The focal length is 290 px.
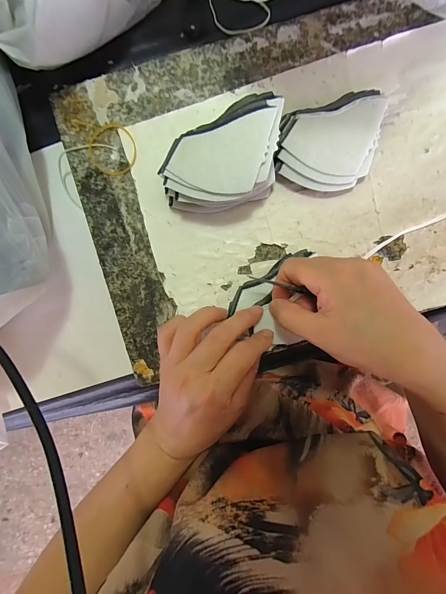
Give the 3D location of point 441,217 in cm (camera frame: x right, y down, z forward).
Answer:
(21.0, -7.7, 28.3)

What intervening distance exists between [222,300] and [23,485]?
1.358 meters

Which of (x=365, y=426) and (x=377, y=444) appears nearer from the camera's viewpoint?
(x=377, y=444)

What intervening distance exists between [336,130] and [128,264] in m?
0.225

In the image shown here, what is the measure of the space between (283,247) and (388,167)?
125 millimetres

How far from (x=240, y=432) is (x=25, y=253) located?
0.268 meters

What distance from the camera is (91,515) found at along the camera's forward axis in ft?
0.839

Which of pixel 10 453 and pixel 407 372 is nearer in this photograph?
pixel 407 372

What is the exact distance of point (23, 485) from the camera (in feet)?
3.738

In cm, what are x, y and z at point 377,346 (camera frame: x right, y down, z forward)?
(10.3, 3.3, 19.6)

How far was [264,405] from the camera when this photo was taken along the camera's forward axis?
34.2 centimetres

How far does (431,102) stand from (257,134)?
0.180 metres

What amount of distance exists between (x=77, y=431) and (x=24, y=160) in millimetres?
1101

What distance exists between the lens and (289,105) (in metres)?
0.275

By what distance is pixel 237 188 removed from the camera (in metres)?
0.241

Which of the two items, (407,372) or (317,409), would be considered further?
(317,409)

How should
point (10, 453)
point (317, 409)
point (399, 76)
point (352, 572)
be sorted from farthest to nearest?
point (10, 453) → point (317, 409) → point (399, 76) → point (352, 572)

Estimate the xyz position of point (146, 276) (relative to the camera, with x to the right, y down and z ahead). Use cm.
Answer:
(-7.6, -2.0, 29.4)

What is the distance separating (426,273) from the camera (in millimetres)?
290

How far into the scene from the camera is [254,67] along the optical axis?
27.5 centimetres

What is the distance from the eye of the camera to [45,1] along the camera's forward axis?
21.8 centimetres

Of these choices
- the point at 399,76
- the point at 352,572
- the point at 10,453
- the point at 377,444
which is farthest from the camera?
the point at 10,453

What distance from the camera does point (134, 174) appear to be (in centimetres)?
28.4
